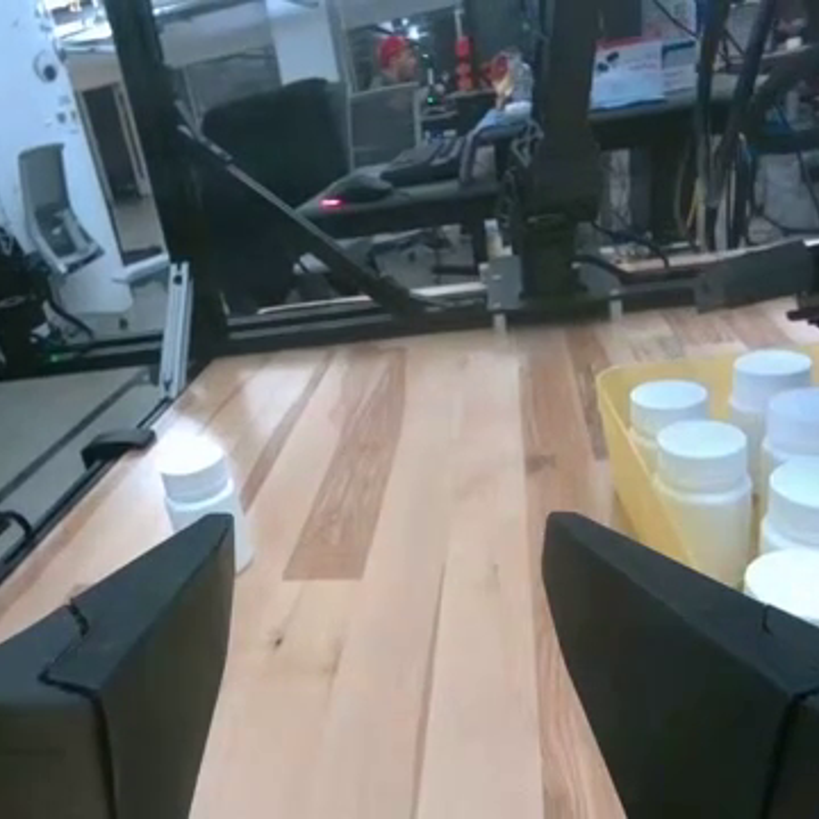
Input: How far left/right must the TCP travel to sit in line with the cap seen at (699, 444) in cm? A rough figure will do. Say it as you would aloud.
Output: Right fifteen centimetres.
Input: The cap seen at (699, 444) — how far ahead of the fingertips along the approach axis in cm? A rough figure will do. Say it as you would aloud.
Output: Twenty centimetres.
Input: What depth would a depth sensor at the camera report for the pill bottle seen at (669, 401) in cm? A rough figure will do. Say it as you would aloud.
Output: Thirty-six centimetres.
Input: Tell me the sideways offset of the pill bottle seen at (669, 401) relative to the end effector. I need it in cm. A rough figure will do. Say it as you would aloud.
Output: Right sixteen centimetres.
